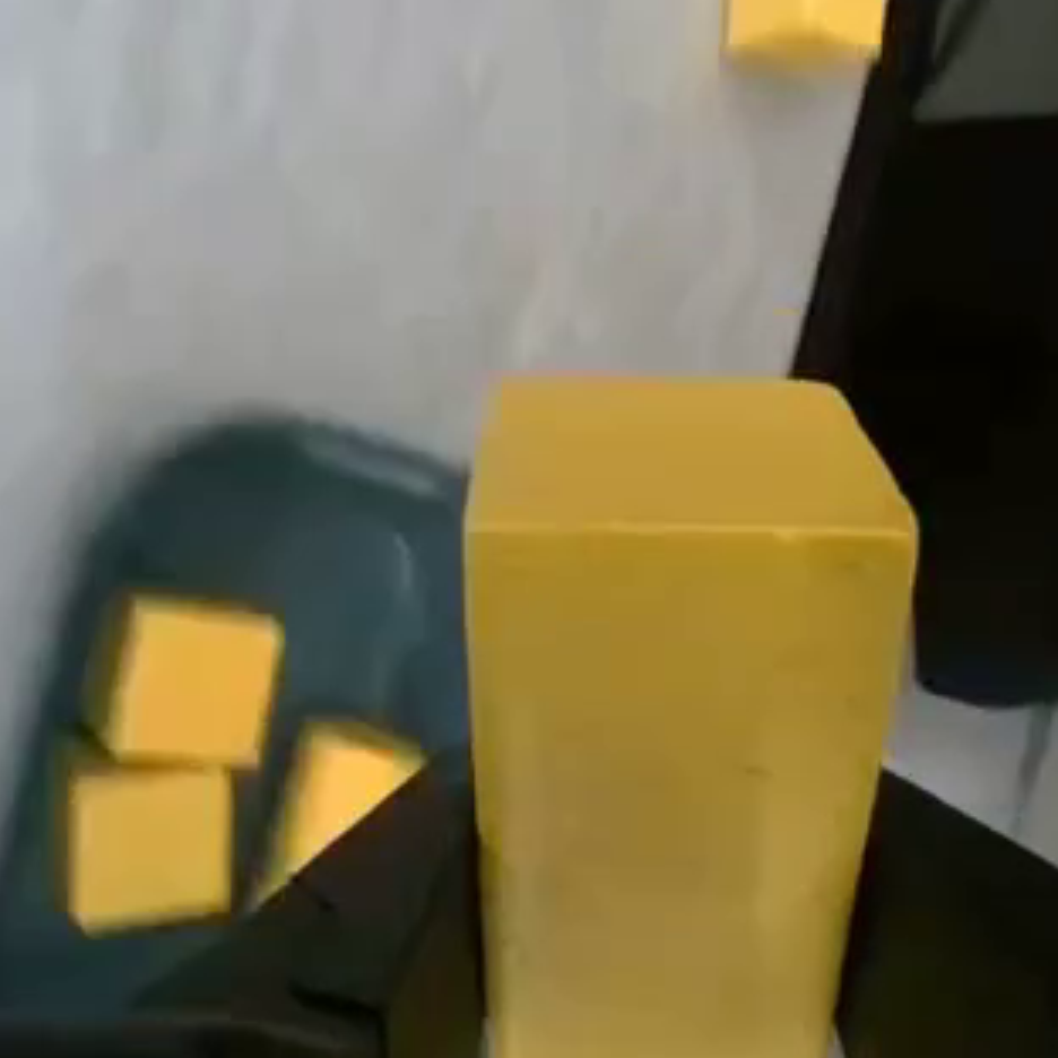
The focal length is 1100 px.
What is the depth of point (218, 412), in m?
0.24
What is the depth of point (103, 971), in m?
0.25
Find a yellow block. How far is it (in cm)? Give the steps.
Pixel: (683, 744)
Endpoints: (473, 745), (880, 757)
Span in pixels = √((880 - 473)² + (757 - 745)²) = 407 px
Actual span ≈ 3.0 cm
Depth = focal length · actual span / span in pixels = 1100 · 3.0 / 407 = 8.1 cm
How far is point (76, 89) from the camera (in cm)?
21.5
